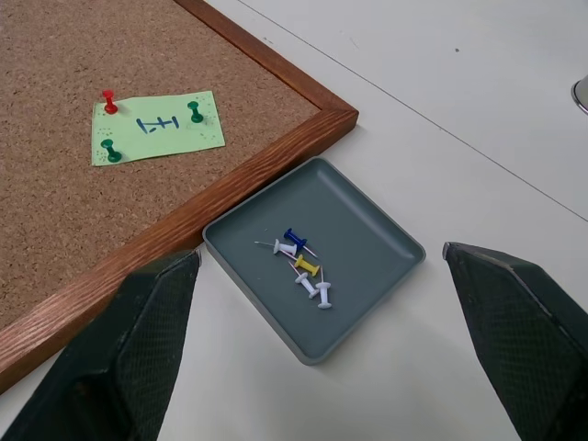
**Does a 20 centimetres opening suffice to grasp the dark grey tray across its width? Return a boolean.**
true

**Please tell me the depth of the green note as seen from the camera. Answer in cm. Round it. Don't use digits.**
twenty-three centimetres

